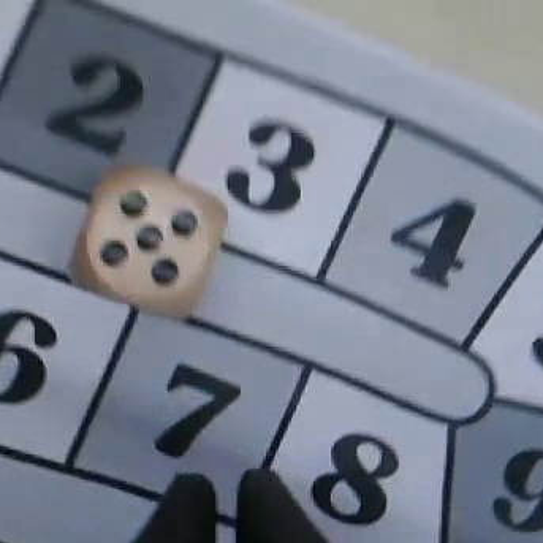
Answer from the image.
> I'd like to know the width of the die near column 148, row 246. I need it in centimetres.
Close to 2.8 cm.
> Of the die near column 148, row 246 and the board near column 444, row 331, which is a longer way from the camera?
The board sits farther back.
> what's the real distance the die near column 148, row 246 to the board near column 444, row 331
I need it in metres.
Looks like 0.083 m.
